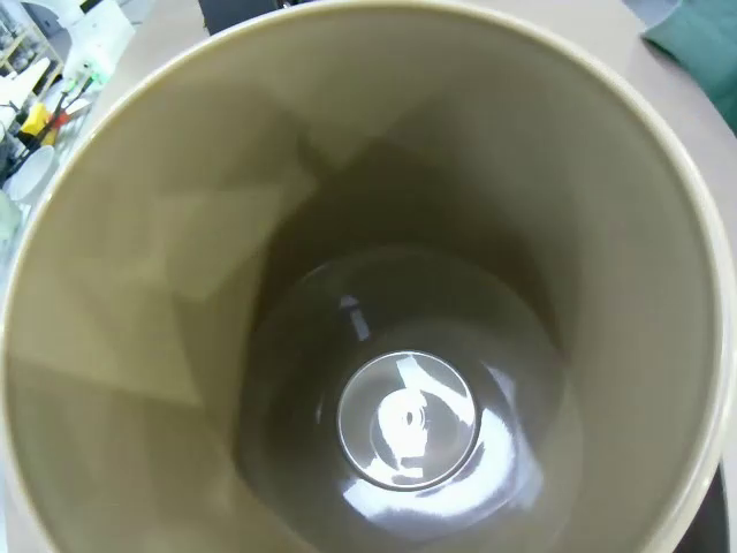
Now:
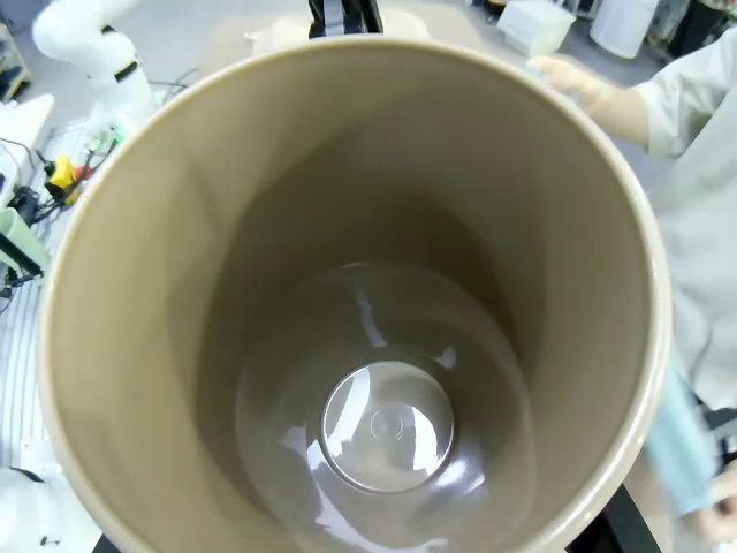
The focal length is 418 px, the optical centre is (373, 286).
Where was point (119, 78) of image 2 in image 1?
[85, 9]
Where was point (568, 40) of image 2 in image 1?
out of view
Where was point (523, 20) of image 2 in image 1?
out of view
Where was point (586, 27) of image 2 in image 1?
out of view
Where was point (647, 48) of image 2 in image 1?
out of view
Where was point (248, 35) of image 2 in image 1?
out of view
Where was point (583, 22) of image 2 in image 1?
out of view
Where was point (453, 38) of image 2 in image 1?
out of view
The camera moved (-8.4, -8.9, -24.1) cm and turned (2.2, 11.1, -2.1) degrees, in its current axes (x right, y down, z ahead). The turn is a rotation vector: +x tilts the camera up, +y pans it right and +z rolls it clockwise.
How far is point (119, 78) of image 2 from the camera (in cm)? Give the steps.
Match in image 1: (85, 9)
Lens distortion: too large to triangulate
Estimated depth ≈ 65.1 cm
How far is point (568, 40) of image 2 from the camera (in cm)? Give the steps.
Match in image 1: out of view, so can't triangulate
Estimated depth ≈ 240.2 cm
